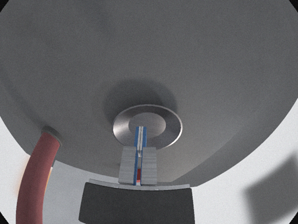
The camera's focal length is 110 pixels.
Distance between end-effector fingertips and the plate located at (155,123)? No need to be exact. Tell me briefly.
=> 4 inches from the fingertips.
